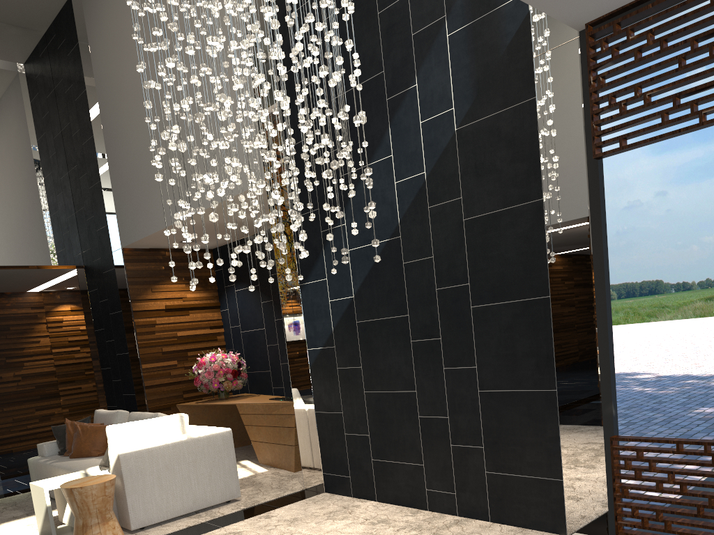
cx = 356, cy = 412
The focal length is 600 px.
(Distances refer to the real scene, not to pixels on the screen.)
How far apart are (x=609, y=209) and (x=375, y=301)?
6.03 ft

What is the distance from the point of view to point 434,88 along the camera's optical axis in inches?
152

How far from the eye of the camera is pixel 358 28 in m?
4.24

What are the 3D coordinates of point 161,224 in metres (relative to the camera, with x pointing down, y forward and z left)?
(-2.11, 6.78, 2.21)

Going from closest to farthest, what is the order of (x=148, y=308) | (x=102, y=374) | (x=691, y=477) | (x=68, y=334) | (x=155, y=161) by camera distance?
(x=691, y=477)
(x=155, y=161)
(x=148, y=308)
(x=102, y=374)
(x=68, y=334)

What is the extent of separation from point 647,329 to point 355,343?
2.26 meters

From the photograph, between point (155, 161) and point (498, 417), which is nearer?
point (155, 161)

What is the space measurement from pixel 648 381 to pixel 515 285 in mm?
970

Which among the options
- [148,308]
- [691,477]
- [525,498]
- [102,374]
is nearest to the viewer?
[691,477]

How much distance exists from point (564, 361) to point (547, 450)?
1.86ft

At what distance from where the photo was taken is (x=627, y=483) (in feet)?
11.1

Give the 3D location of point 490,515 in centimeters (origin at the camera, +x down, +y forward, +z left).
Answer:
(71, 413, -92)

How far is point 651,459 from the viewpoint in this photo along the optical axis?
10.4ft

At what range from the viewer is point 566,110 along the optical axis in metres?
3.28

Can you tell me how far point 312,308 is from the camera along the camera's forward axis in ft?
16.8

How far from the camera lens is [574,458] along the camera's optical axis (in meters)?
3.60

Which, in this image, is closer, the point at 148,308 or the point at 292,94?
the point at 292,94

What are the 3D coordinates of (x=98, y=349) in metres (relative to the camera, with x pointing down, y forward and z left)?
(-0.91, 8.77, 3.77)

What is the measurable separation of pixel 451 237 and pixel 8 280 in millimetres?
8000

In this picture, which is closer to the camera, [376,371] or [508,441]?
[508,441]

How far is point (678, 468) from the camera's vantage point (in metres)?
3.17

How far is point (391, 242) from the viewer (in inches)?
171

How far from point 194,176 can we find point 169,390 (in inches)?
199
